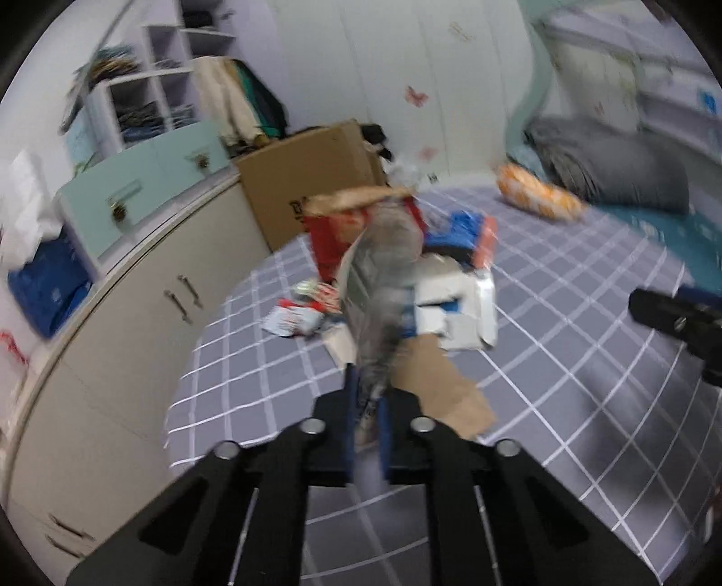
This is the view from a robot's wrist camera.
Query: Give an estimate of the distance between point x=466, y=116 and point x=161, y=210.
A) 1.077 m B) 0.522 m C) 0.750 m D) 1.548 m
Result: D) 1.548 m
Query: Tell me the distance from the camera to point x=187, y=160.
A) 1.595 m B) 1.107 m C) 0.534 m D) 0.769 m
Result: D) 0.769 m
Query: In this image, is point x=161, y=210 over 0.48 m away from the camera?
A) Yes B) No
Result: A) Yes
Query: Give me the range from the camera to point x=437, y=315.
A) 0.190 m B) 0.047 m C) 0.095 m D) 0.023 m
Result: A) 0.190 m
Query: Camera-to-point x=233, y=411 range?
A) 0.896 m B) 1.930 m C) 0.193 m D) 0.416 m
Result: C) 0.193 m
Query: Compute the norm of the vector from point x=324, y=238 to point x=156, y=321.
A) 0.616 m B) 0.220 m C) 0.437 m D) 0.310 m
Result: A) 0.616 m
Query: What's the camera's distance to point x=324, y=238?
A) 0.156 m B) 0.248 m
Result: B) 0.248 m
